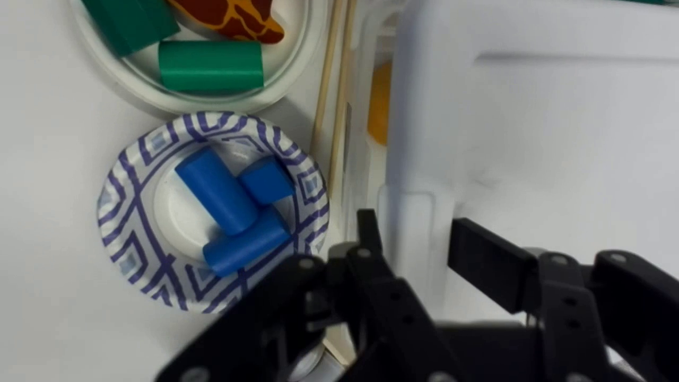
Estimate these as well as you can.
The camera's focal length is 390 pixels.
(1) Check whether the distance from the camera to the spot at (315, 129) exceeds 20 inches.
Solution: no
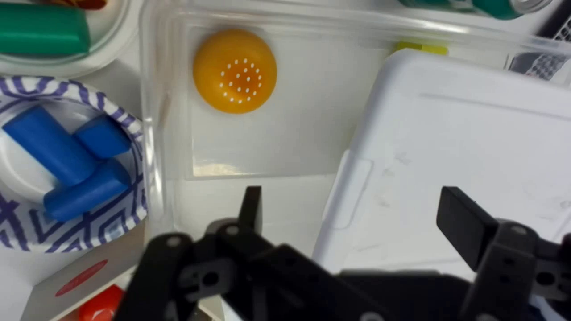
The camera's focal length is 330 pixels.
(2) Check whether the distance from the camera to the spot at (198, 170) exceeds 6.2 inches.
Solution: yes
